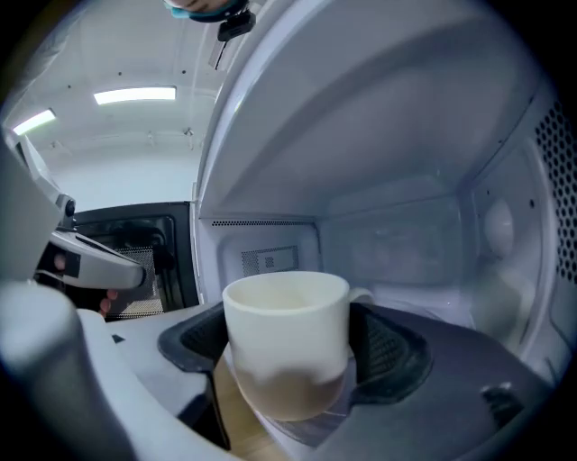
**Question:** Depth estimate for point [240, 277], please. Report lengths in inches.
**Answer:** The depth of point [240, 277] is 8.8 inches.

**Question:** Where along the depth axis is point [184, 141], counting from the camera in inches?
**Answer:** From where the picture was taken, point [184, 141] is about 75.6 inches away.

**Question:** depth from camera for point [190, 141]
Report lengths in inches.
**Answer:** From the lens, point [190, 141] is about 73.7 inches away.

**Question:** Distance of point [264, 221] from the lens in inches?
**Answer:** The z-distance from the camera to point [264, 221] is 9.5 inches.

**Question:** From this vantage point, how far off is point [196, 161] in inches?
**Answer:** From where the picture was taken, point [196, 161] is about 84.4 inches away.

